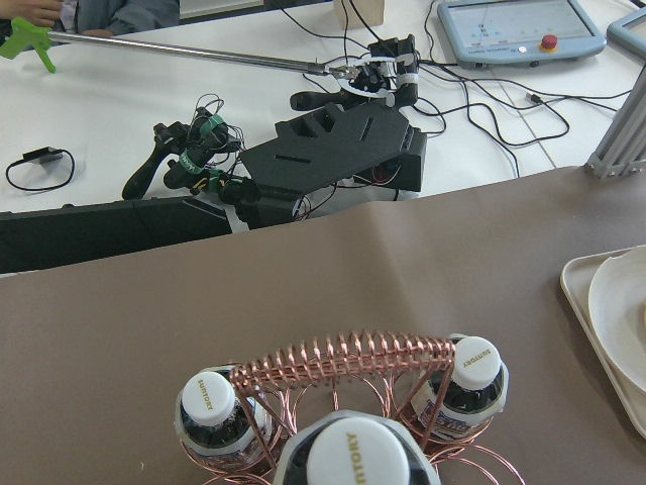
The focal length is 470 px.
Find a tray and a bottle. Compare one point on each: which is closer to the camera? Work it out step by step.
Tray: pixel (577, 273), depth ≈ 55.7 cm
Bottle: pixel (350, 447), depth ≈ 14.1 cm
Compare the depths: 14.1 < 55.7
Closer to the camera: bottle
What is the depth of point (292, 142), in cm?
67.6
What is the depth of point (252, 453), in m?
0.340
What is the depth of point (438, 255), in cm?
58.5
